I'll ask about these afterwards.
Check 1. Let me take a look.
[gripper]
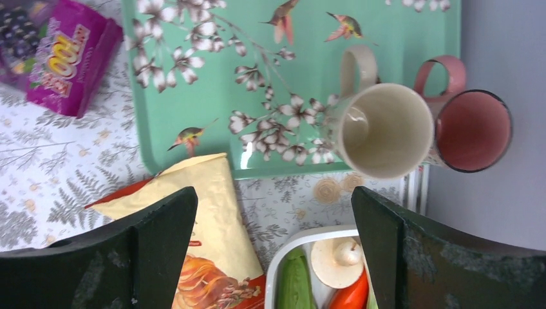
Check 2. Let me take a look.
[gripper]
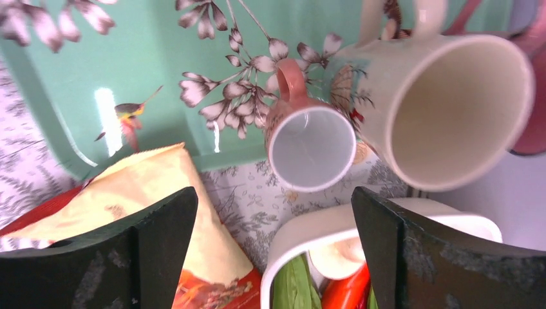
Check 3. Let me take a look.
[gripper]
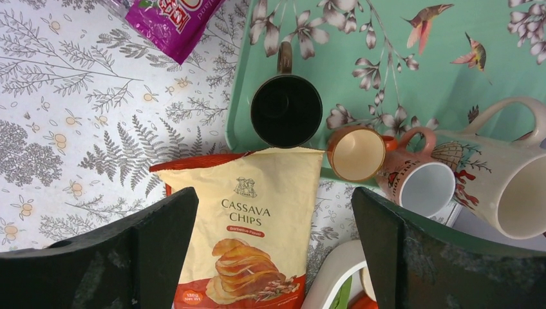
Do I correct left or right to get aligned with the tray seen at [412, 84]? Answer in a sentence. The side of the gripper that the tray seen at [412, 84] is on is the right.
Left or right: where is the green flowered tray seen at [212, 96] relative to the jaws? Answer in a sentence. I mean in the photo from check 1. Relative to my fingers, the green flowered tray seen at [212, 96] is on my left.
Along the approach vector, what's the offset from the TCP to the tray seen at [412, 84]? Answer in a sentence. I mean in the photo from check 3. Measured along the approach axis, the fingertips are short of the tray seen at [412, 84] by 21.8 centimeters.
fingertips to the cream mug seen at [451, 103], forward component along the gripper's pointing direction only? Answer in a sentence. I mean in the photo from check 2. The cream mug seen at [451, 103] lies ahead of the gripper tips, along the gripper axis, by 7.1 centimeters.
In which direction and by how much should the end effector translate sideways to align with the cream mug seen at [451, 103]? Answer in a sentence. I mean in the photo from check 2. With respect to the gripper tips, the lateral displacement of the cream mug seen at [451, 103] is 12.3 centimeters to the right.
